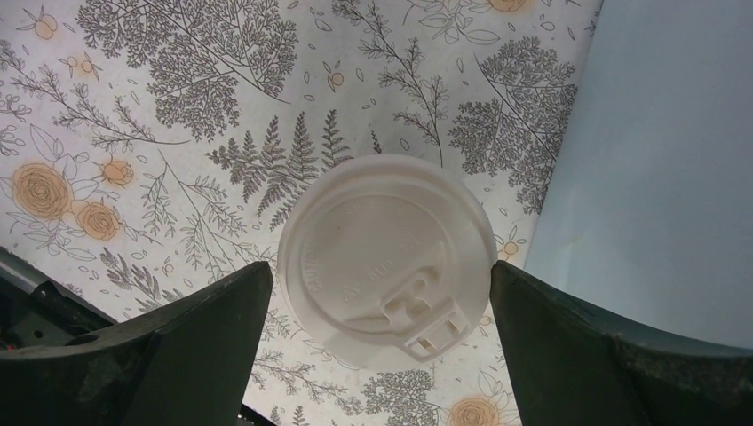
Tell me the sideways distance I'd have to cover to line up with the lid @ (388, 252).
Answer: With respect to the gripper tips, the lateral displacement of the lid @ (388, 252) is 0.4 cm to the right.
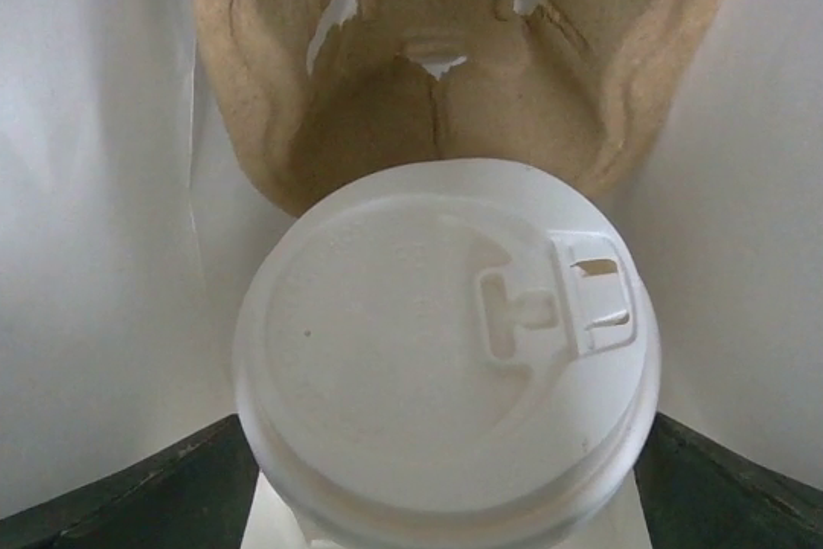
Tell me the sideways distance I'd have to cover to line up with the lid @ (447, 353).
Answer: With respect to the gripper tips, the lateral displacement of the lid @ (447, 353) is 0.1 cm to the right.
